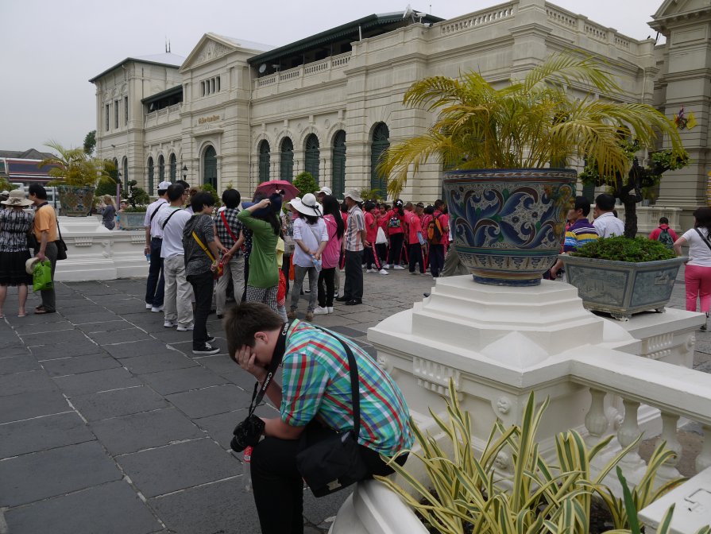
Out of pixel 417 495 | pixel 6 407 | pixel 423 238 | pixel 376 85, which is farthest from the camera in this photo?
pixel 376 85

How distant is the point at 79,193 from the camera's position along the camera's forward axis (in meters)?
14.9

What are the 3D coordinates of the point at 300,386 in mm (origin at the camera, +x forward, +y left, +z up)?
(2176, 215, -468)

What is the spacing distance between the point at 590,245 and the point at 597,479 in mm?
2618

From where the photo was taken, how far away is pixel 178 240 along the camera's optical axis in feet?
24.0

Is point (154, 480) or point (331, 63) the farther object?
point (331, 63)

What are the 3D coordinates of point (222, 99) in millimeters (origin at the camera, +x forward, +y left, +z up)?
(35250, 8414, 10606)

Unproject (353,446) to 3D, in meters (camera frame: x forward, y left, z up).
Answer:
(2.21, 0.01, -0.72)

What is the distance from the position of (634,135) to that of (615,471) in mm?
2124

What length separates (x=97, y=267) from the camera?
37.6 ft

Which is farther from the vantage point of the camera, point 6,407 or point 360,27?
point 360,27

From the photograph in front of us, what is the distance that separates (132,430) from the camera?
161 inches

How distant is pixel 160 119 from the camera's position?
45.7 m

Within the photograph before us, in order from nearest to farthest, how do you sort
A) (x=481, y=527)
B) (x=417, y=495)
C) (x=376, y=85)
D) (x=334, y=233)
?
1. (x=481, y=527)
2. (x=417, y=495)
3. (x=334, y=233)
4. (x=376, y=85)

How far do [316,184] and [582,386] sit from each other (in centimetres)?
2422

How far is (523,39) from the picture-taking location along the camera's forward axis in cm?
1883

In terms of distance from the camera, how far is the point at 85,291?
396 inches

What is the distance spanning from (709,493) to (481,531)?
0.76m

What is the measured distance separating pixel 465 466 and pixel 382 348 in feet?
3.52

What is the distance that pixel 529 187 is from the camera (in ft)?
9.48

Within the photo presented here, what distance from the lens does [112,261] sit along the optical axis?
11641 mm

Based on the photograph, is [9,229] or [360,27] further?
[360,27]

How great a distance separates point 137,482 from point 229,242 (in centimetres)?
438
